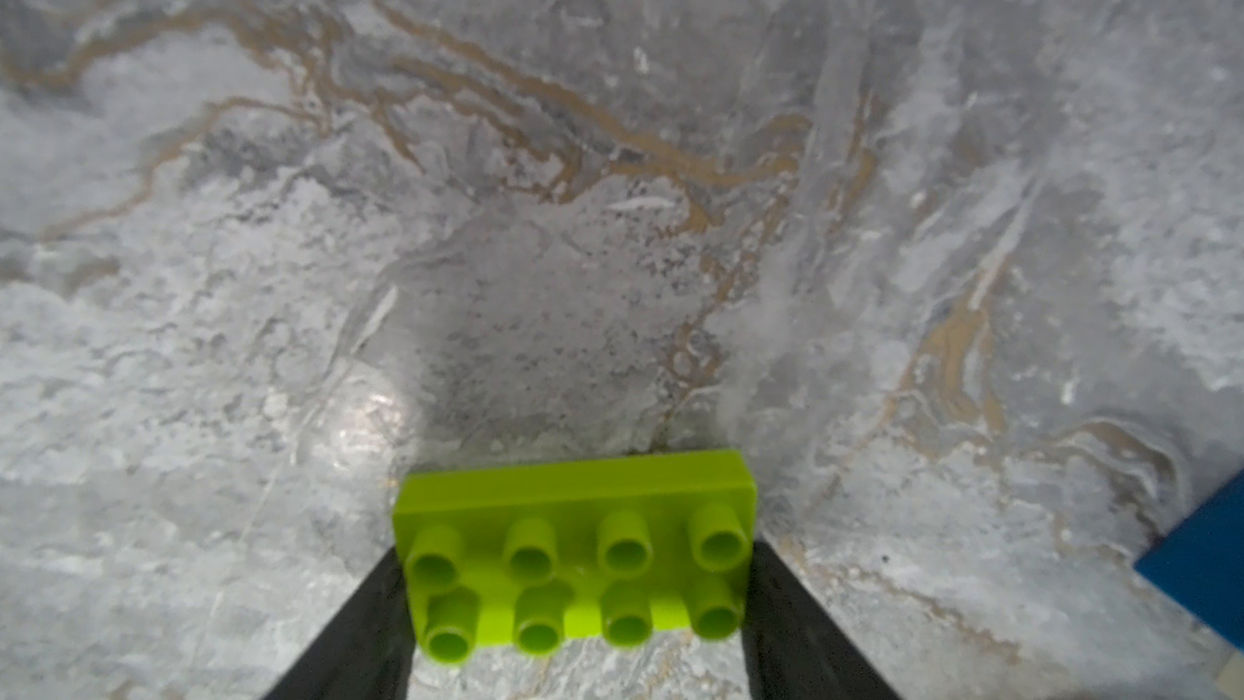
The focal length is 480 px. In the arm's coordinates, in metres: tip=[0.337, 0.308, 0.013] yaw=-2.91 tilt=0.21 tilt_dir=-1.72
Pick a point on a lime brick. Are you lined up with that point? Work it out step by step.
Lime brick: pixel (575, 546)
Where the gripper would land: (587, 573)
Gap right in the picture ~ -0.003 m
Gap up in the picture ~ 0.013 m
Picture right, in the arm's axes = (cos(yaw), sin(yaw)) = (cos(-2.91), sin(-2.91)) = (-0.973, -0.230)
Picture up, in the arm's axes = (-sin(yaw), cos(yaw)) = (0.230, -0.973)
Move = gap right * picture right + gap up * picture up = -0.003 * (-0.973, -0.230) + 0.013 * (0.230, -0.973) = (0.006, -0.012) m
New position = tip + move = (0.337, 0.308) + (0.006, -0.012) = (0.343, 0.296) m
Length of the move = sqrt(0.006**2 + (-0.012)**2) = 0.013 m
Lined up (within 0.02 m)? 0.013 < 0.02, so yes
